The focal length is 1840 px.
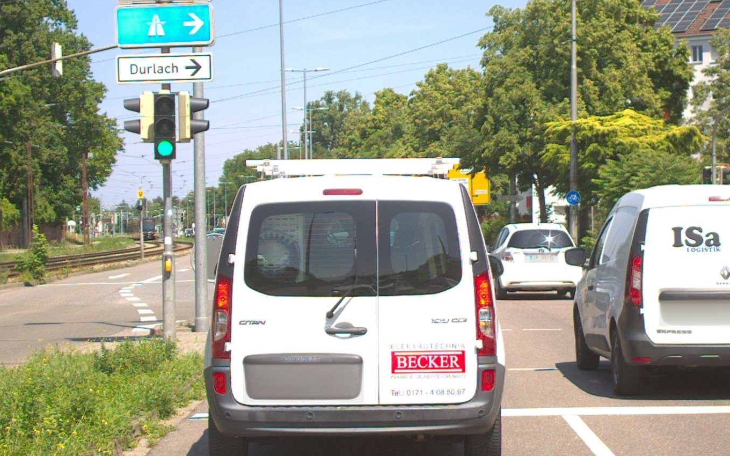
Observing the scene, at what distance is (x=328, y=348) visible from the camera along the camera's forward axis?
402 inches

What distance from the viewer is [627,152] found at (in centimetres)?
7504

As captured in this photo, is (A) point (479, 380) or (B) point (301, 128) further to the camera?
(B) point (301, 128)

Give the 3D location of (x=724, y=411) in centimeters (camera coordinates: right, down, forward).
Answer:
(283, 144, 1442)

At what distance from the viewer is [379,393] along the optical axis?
10.2 m

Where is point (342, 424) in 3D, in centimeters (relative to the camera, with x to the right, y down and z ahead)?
(-13, 108, 1011)

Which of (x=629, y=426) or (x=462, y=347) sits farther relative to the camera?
(x=629, y=426)

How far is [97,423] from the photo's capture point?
465 inches

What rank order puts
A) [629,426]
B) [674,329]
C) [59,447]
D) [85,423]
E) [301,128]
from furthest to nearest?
1. [301,128]
2. [674,329]
3. [629,426]
4. [85,423]
5. [59,447]

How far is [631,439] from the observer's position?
12.7 metres

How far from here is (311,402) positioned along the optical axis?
1018 cm

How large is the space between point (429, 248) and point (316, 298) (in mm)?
704

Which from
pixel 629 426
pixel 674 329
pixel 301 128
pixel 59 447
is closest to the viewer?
pixel 59 447

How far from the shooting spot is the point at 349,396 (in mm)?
10278

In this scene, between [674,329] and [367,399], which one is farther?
[674,329]

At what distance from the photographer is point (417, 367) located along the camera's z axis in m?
10.2

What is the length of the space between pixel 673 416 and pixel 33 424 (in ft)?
17.4

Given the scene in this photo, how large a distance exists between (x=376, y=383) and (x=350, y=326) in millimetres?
345

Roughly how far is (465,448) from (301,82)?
4701 cm

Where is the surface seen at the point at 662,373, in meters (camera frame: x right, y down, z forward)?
(2.47, 1.20, 15.20)

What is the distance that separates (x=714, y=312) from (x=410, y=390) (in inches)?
210

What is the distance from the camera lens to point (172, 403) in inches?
552

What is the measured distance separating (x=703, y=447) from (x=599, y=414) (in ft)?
6.49
